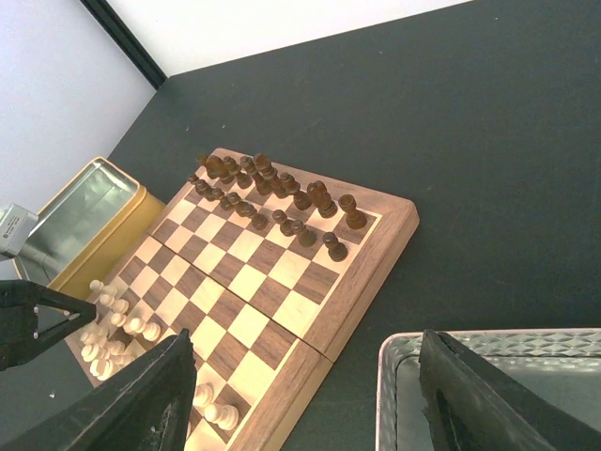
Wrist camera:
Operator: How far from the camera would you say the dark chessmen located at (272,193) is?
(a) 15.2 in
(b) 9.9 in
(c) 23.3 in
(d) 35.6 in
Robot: a
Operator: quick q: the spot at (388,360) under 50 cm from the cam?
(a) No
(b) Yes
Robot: b
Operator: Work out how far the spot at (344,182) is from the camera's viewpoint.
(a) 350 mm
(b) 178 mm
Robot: a
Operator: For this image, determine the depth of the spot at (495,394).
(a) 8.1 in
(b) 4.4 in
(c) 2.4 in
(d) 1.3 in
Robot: c
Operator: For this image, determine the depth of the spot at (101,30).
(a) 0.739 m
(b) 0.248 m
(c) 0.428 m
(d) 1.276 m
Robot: a
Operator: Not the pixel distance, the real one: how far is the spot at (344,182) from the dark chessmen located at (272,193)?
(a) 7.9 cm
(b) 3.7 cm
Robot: a
